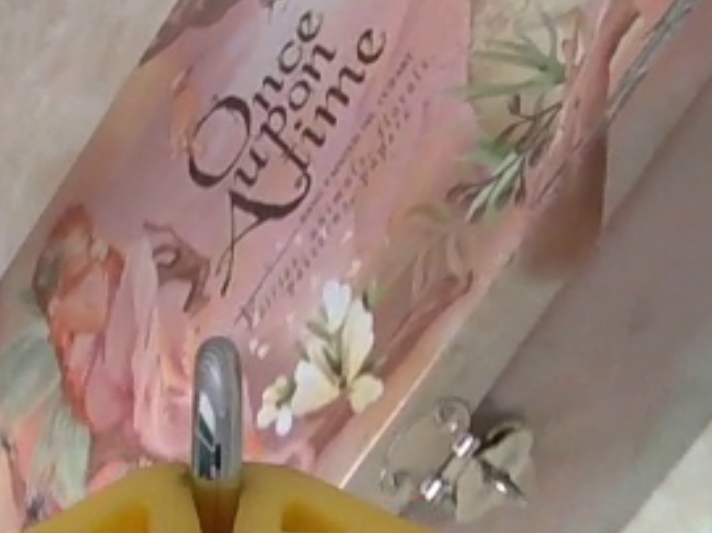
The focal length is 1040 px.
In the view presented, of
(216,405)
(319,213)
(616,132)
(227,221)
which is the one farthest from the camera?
(227,221)

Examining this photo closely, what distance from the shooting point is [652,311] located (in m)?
0.22

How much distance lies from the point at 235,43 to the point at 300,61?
0.04 metres

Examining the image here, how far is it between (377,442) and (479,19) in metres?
0.09

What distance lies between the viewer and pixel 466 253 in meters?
0.20

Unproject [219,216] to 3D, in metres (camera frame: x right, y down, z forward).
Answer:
(-0.035, -0.013, 0.264)

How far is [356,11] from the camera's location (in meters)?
0.25

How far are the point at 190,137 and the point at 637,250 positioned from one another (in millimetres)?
132

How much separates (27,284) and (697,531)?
0.664 ft

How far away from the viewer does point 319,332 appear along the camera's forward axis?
0.22m

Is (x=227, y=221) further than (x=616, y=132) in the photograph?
Yes

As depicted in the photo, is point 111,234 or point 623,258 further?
point 111,234

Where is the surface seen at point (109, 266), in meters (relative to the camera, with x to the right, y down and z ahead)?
(-0.071, 0.000, 0.293)

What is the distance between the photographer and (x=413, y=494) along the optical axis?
8.19 inches

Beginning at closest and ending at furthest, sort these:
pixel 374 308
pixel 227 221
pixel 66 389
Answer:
pixel 374 308 < pixel 227 221 < pixel 66 389

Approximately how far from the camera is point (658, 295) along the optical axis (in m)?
0.22

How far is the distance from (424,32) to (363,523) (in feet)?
0.54

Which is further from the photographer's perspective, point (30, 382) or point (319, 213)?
point (30, 382)

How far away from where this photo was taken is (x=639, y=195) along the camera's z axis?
0.20 meters

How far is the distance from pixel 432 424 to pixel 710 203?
0.225ft

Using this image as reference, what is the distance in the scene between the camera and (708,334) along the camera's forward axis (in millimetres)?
232

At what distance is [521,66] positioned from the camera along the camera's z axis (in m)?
0.21

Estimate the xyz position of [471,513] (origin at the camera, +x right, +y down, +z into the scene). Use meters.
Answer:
(0.022, 0.048, 0.218)
